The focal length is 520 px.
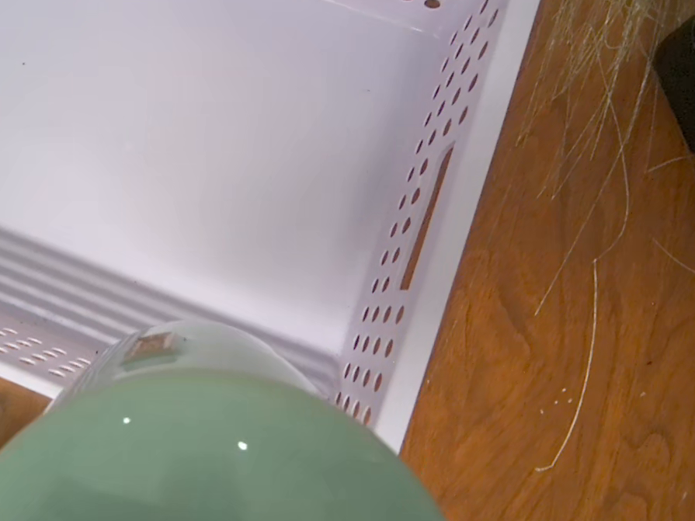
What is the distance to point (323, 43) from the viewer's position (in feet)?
1.037

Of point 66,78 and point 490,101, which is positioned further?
point 66,78

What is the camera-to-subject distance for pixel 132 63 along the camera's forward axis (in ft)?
0.948

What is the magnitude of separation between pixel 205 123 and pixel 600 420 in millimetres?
267

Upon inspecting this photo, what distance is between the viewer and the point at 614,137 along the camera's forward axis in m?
0.351

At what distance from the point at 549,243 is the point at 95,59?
277 millimetres

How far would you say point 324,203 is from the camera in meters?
0.307

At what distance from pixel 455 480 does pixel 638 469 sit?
0.320 ft

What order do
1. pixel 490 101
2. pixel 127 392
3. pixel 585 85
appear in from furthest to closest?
pixel 585 85
pixel 490 101
pixel 127 392

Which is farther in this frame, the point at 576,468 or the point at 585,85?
the point at 585,85

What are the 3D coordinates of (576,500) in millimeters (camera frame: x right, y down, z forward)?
(117, 123, 326)

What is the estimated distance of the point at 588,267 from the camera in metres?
0.340

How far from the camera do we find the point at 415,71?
1.069 feet

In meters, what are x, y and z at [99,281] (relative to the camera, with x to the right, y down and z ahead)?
(-0.141, 0.011, 0.274)

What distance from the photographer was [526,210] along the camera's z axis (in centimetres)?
33.5

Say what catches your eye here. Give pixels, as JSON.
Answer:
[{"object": "tea canister", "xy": [186, 498]}]

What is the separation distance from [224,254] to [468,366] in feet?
0.484

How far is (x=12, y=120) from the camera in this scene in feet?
0.884
